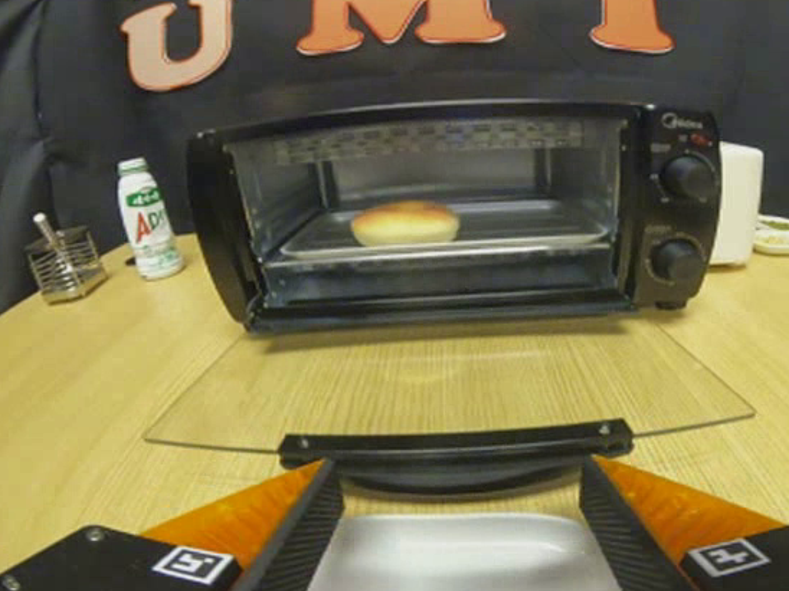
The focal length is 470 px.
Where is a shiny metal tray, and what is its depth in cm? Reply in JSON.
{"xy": [507, 222], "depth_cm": 39.5}
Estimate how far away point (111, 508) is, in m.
0.176
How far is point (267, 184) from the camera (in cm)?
34.4
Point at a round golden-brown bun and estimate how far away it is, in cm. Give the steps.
Position in the image: (405, 222)
Opposite edges: (351, 225), (458, 219)
Apparent span = √((458 − 351)² + (225 − 219)²) = 107 px
Physical span ≈ 8.0 cm
Distance from the camera = focal length × physical span ÷ apparent span = 470 × 8.0 ÷ 107 = 35.1 cm
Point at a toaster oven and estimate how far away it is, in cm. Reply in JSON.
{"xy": [570, 186], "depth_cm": 40.7}
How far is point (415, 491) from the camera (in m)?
0.183
